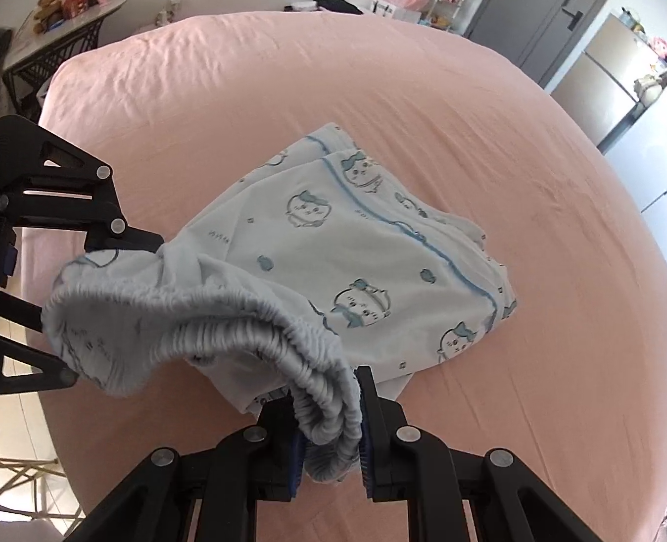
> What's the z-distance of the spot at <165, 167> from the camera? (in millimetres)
239 millimetres
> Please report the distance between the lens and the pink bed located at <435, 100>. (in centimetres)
41.3 centimetres
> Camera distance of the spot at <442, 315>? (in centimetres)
17.5 centimetres
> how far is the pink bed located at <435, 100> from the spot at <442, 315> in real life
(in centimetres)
39.3 centimetres
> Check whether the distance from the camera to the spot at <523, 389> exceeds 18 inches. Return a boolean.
false
